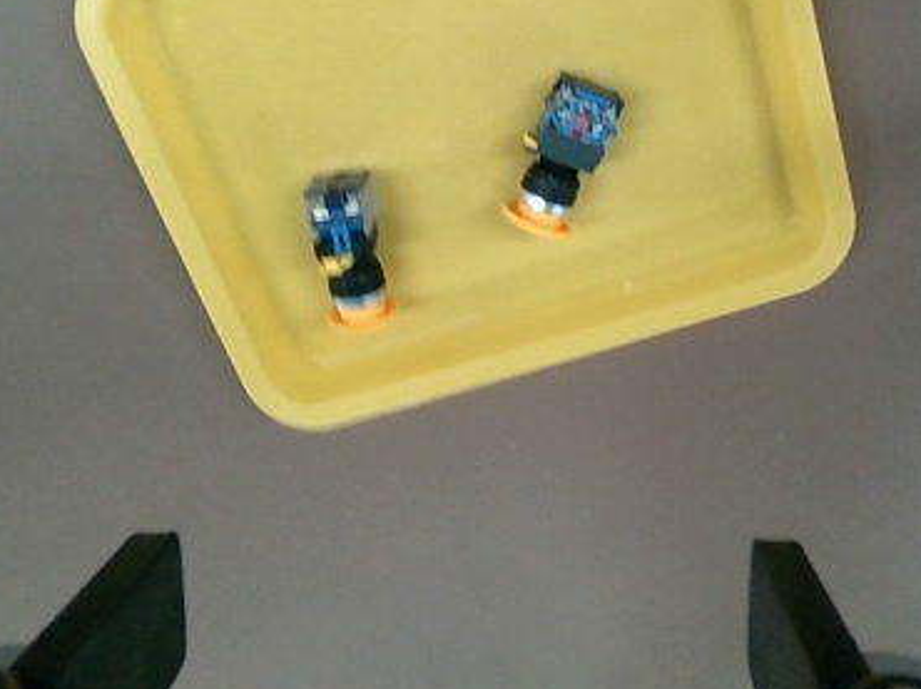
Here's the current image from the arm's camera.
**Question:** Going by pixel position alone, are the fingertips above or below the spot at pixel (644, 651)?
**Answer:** above

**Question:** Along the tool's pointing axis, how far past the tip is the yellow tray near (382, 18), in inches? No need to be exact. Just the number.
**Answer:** 13

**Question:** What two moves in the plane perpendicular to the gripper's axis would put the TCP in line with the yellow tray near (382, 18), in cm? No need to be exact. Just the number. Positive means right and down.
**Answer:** -7, -12

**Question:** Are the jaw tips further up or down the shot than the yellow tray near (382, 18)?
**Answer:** down

